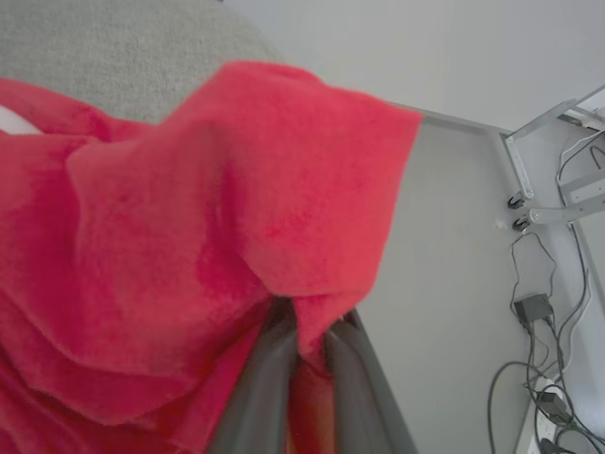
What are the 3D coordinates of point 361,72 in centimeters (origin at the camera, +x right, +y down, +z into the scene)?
(12.1, -31.4, 62.8)

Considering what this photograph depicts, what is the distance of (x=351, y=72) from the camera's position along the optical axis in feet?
2.027

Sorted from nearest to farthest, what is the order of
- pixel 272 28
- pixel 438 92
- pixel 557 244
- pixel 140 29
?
pixel 140 29
pixel 272 28
pixel 438 92
pixel 557 244

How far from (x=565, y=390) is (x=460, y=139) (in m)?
0.719

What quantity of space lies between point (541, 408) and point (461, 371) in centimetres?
21.4

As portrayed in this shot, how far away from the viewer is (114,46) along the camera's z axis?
19.9cm

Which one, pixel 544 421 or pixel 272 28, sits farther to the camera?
pixel 544 421

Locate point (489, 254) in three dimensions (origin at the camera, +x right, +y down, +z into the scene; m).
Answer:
(0.485, 0.071, 0.798)

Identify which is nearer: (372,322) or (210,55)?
(210,55)

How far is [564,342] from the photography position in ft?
2.637

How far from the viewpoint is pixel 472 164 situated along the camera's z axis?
2.945 ft

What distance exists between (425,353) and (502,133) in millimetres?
806

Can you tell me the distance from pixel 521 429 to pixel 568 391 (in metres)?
0.221

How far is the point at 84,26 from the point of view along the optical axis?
0.639 feet

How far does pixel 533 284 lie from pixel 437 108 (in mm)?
543

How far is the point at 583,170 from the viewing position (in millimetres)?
1118

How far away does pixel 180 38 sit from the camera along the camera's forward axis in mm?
229

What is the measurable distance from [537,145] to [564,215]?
0.299 m

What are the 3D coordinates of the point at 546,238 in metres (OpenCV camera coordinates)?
(0.733, 0.033, 0.916)

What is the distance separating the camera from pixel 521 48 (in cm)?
66.2

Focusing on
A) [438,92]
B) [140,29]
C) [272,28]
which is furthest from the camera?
[438,92]

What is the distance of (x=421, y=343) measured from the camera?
635 mm

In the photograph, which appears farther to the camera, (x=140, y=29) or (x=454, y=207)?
(x=454, y=207)
